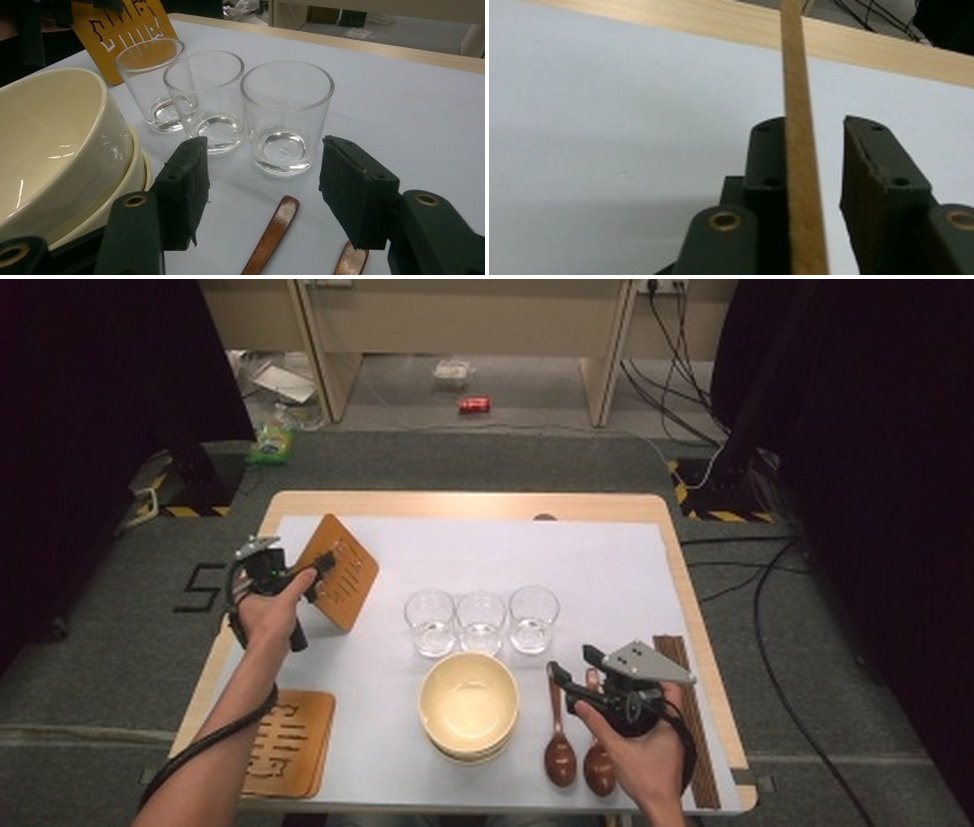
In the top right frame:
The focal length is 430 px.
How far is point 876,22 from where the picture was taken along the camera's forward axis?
2.003 m

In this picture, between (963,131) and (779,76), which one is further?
(963,131)

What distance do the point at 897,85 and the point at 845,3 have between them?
1.868 m

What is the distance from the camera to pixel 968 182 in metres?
0.270

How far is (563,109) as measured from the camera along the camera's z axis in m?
0.210

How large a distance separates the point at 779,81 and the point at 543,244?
0.167m

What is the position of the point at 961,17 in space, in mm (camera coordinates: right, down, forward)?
(822, -431, 1428)

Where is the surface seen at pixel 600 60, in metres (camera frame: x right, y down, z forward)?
(-0.070, -0.042, 0.240)

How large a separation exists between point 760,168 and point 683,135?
14.2cm

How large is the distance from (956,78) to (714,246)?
1.409 ft

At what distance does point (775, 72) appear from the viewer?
283 millimetres

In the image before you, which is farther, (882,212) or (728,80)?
(728,80)

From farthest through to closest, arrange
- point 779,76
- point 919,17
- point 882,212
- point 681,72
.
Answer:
point 919,17 > point 779,76 > point 681,72 > point 882,212

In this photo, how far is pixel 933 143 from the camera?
0.286 metres

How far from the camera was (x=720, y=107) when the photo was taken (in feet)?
0.800

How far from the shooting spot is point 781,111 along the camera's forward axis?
258mm

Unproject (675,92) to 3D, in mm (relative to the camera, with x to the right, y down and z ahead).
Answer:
(-30, -25, 241)

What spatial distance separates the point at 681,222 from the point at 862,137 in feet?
0.375

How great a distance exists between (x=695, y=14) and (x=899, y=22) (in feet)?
6.580

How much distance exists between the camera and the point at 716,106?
244 mm

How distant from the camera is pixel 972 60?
46.2 cm

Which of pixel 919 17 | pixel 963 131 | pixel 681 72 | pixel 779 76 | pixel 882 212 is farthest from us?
pixel 919 17

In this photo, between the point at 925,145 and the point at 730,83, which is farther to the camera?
the point at 925,145
